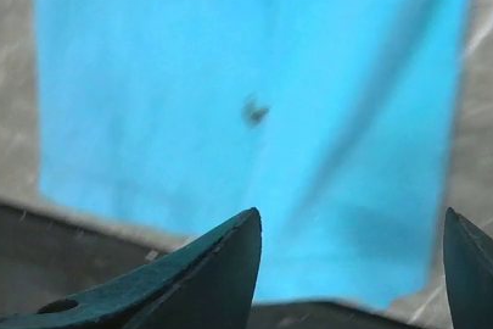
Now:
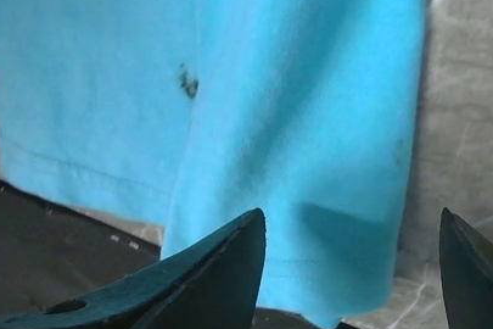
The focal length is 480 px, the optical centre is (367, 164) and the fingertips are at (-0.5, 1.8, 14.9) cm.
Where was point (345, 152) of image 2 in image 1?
[391, 168]
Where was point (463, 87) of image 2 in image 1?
[485, 115]
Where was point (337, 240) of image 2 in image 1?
[383, 238]
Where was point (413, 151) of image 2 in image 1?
[447, 165]
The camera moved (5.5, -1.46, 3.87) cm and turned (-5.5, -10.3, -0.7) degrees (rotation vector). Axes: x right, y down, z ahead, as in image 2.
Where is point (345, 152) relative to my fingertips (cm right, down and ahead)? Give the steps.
Same point in image 1: (391, 168)
Lens distortion: small
Without the rotation = (391, 168) rotated by (5.5, 10.3, 0.7) degrees = (480, 122)
Parallax in x = 480 - 345 = 135 px
Pixels from centre = 480 - 367 = 113 px
Depth = (focal length * move right - pixels from centre * move ahead) / parallax = (480 * 5.5 - 113 * 3.87) / 135 = (2640 - 437.31) / 135 = 2202.69 / 135 = 16.3 cm
Right of the camera = (x - centre x) * depth / focal length = (345 - 367) * 16.3 / 480 = -0.7 cm
Down from the camera = (y - centre y) * depth / focal length = (152 - 164) * 16.3 / 480 = -0.4 cm
From the fingertips = (right, down, depth) - fingertips = (-0.7, -0.4, 16.3) - (-0.5, 1.8, 14.9) = (-0.2, -2.2, 1.4) cm
Would closing now pinch that exact spot? no
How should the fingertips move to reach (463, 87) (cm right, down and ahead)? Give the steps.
Same point in image 1: (485, 115)
Lens distortion: small
Without the rotation = (485, 115) rotated by (5.5, 10.3, 0.7) degrees = (585, 65)
Parallax in x = 585 - 463 = 122 px
Pixels from centre = 585 - 367 = 218 px
Depth = (focal length * move right - pixels from centre * move ahead) / parallax = (480 * 5.5 - 218 * 3.87) / 122 = (2640 - 843.66) / 122 = 1796.34 / 122 = 14.7 cm
Right of the camera = (x - centre x) * depth / focal length = (463 - 367) * 14.7 / 480 = 2.9 cm
Down from the camera = (y - centre y) * depth / focal length = (87 - 164) * 14.7 / 480 = -2.4 cm
From the fingertips = (right, down, depth) - fingertips = (2.9, -2.4, 14.7) - (-0.5, 1.8, 14.9) = (3.4, -4.2, -0.2) cm
Would closing now pinch that exact spot? no
